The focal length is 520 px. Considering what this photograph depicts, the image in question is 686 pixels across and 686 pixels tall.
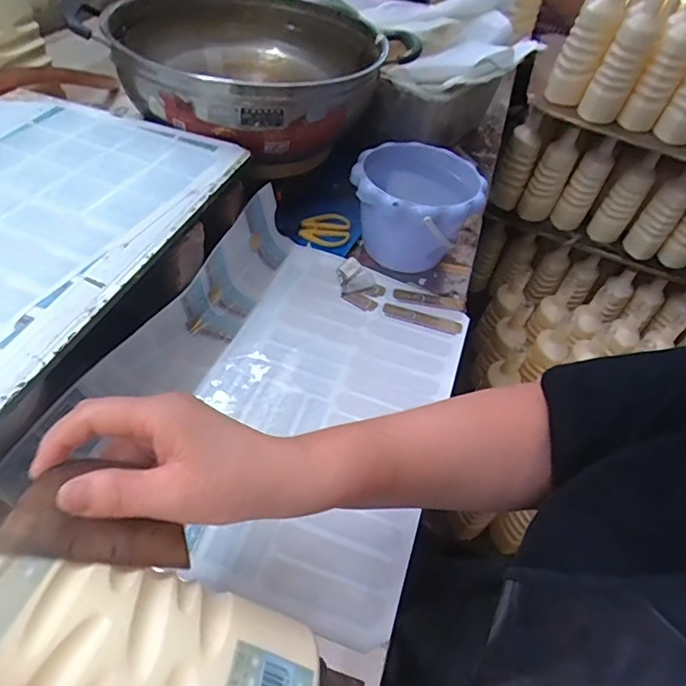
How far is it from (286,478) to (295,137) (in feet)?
1.39

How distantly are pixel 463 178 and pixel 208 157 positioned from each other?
0.31m

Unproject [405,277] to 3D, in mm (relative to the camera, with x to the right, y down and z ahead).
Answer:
(78, -82, 652)

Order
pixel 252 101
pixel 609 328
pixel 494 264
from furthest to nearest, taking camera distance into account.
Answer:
pixel 494 264
pixel 609 328
pixel 252 101

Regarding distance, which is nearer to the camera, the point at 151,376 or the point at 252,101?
the point at 151,376

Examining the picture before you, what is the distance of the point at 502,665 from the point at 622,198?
1.22m

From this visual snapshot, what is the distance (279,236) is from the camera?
638 millimetres

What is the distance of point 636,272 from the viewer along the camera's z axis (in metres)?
1.28

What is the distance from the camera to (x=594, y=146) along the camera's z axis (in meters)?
1.15

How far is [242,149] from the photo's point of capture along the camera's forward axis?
0.55m

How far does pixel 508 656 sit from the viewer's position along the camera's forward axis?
0.838 feet

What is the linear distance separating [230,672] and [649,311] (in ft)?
4.54

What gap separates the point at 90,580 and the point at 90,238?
0.29 meters

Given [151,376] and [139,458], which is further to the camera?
[151,376]

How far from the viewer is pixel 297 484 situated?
0.947ft

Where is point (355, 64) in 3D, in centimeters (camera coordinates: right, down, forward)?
(1.8, -40.5, 76.0)

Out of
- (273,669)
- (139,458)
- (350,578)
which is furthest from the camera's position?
(350,578)

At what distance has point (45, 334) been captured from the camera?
0.36 meters

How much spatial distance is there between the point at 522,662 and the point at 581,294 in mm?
1183

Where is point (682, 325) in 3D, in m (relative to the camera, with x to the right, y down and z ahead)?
(0.736, -0.038, 1.135)

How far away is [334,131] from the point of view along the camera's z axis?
24.76 inches

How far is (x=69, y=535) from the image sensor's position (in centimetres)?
25.3

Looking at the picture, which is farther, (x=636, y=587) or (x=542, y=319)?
(x=542, y=319)
